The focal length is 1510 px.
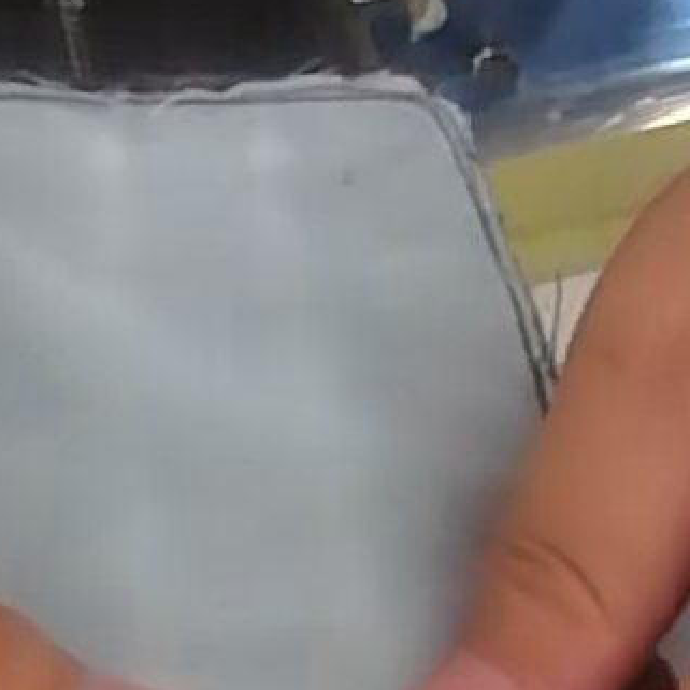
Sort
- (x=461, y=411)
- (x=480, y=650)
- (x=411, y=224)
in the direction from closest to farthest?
(x=480, y=650), (x=461, y=411), (x=411, y=224)

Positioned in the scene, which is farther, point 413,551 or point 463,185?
point 463,185

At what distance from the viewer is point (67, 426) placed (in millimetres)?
230

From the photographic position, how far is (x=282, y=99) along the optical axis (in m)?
0.269

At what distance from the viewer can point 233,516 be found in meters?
0.223

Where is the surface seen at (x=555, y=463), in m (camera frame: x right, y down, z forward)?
(0.026, 0.015, 0.188)

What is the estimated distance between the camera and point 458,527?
0.221 meters

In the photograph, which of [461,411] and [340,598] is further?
[461,411]

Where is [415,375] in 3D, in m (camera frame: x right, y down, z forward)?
(0.011, 0.005, 0.241)

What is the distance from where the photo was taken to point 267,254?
256mm

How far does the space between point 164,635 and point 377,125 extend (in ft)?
0.341

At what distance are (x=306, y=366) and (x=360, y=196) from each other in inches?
1.43

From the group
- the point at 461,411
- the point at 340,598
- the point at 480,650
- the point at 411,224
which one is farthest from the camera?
the point at 411,224

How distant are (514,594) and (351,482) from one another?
0.156ft

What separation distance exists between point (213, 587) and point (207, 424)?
1.14 inches

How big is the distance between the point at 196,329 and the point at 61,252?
0.026 metres

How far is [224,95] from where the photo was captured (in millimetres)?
264

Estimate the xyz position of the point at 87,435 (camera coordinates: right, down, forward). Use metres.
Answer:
(-0.039, 0.014, 0.229)

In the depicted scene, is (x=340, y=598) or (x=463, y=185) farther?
(x=463, y=185)

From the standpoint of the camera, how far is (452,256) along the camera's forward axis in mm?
254

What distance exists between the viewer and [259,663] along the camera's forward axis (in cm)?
20.6

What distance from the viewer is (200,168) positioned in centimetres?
26.3
